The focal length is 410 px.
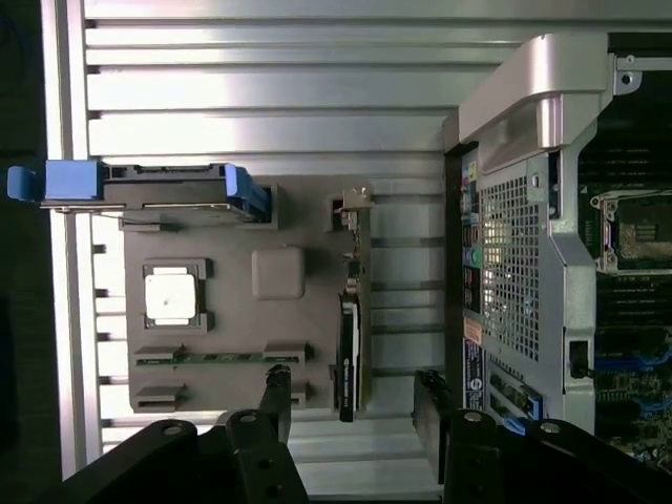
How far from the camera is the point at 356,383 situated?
0.300m

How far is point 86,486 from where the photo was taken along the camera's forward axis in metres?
0.076

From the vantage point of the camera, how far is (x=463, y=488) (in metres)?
0.073

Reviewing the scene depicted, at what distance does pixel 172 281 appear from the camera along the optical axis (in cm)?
35.0

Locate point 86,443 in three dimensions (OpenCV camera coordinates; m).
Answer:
(-0.230, 0.173, 0.378)

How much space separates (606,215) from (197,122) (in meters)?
0.373

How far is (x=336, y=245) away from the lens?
0.371m

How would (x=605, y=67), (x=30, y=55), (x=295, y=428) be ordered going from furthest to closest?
(x=30, y=55)
(x=295, y=428)
(x=605, y=67)

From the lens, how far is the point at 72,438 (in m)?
0.375

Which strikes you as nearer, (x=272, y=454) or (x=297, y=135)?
(x=272, y=454)

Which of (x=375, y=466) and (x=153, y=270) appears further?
(x=375, y=466)

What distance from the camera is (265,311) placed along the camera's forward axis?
369mm

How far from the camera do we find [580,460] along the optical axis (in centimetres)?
8.4

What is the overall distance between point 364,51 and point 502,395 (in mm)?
317

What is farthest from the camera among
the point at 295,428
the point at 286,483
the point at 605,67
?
the point at 295,428

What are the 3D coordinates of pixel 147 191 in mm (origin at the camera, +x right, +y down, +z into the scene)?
(-99, -34, 217)

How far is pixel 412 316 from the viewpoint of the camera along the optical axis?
0.381 m

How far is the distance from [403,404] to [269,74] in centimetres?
32.7

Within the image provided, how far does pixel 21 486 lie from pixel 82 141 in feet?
4.680

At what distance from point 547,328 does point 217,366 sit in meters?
0.251

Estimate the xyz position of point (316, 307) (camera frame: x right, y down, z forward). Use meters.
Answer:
(-0.017, 0.045, 0.371)

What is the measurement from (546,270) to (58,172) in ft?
0.873

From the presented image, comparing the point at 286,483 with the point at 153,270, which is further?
the point at 153,270
